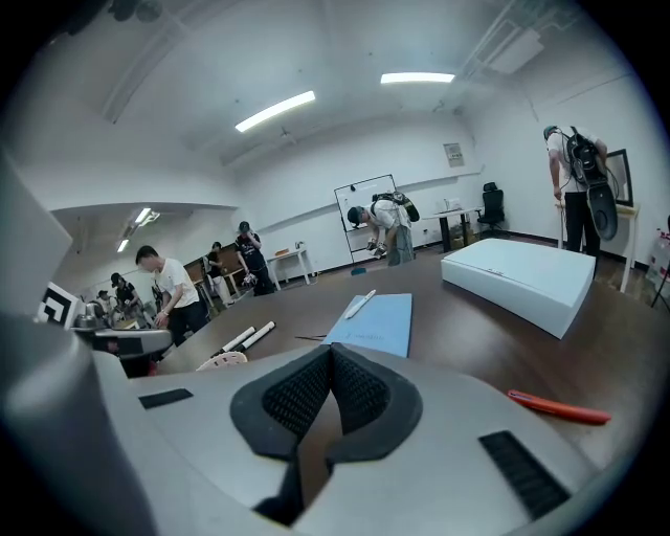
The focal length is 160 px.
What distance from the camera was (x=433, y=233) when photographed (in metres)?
3.11

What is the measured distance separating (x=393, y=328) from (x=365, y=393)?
22.3 centimetres

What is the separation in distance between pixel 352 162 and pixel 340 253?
6.352ft

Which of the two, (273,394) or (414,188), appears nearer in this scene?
(273,394)

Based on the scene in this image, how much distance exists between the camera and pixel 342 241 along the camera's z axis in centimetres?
335.6

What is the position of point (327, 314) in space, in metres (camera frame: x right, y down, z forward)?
(-0.017, 0.130, 0.405)

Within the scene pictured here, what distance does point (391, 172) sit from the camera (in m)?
2.83

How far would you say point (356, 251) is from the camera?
129.11 inches

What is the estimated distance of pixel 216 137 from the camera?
2013 mm

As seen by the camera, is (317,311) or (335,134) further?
(335,134)

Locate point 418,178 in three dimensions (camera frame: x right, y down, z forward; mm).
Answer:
(1736, -1786, 2779)

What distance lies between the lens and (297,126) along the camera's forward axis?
2519mm

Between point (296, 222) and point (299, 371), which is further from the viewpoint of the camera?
point (296, 222)

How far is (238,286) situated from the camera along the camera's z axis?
3402mm

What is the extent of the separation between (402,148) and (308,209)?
7.809ft

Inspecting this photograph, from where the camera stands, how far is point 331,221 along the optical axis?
129.11 inches

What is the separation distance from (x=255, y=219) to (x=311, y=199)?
4.596 feet
